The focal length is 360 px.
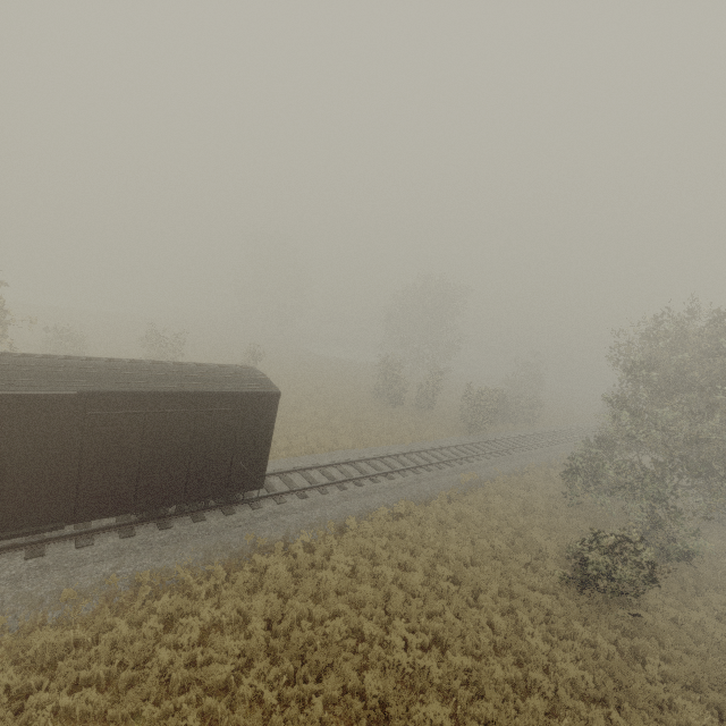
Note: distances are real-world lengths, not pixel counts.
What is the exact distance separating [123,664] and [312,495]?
8.04 metres

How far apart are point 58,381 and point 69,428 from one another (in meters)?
1.17

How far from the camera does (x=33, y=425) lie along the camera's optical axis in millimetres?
8438

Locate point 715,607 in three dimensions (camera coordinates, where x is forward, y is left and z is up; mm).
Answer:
(14367, -13941, -9675)

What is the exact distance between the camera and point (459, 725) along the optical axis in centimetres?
845

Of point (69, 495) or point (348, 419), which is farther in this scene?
point (348, 419)

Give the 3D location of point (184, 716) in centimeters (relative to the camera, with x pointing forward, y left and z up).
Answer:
(740, 364, -721)

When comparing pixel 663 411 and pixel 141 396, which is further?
pixel 663 411

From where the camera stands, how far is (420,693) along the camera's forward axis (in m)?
8.96

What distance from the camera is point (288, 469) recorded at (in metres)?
17.2

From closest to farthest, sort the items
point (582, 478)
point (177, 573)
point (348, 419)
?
point (177, 573) → point (582, 478) → point (348, 419)

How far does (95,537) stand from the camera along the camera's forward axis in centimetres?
1068

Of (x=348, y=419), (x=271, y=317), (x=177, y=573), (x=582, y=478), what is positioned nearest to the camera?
(x=177, y=573)

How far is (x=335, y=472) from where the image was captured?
58.7 feet

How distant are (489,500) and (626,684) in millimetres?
9771

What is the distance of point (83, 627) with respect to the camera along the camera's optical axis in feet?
28.4

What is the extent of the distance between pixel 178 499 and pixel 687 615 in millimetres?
18426

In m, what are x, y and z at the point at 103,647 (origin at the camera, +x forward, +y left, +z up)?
(7.96, 5.69, -6.23)

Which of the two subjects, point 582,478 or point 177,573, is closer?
point 177,573
